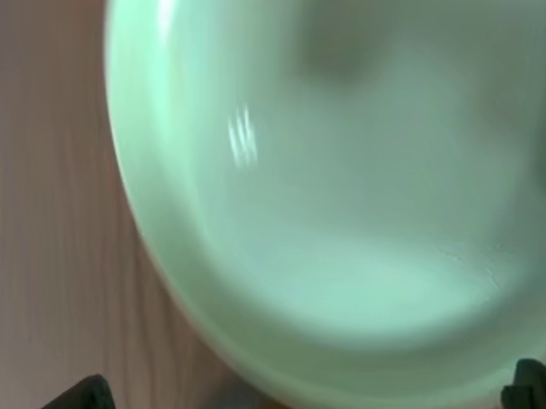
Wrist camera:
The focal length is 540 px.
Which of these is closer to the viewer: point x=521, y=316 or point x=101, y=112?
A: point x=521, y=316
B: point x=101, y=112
A

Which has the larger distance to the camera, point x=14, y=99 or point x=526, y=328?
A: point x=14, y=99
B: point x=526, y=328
A

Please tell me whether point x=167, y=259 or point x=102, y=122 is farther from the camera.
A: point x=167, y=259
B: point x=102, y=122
B

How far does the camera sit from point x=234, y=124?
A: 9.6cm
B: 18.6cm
B

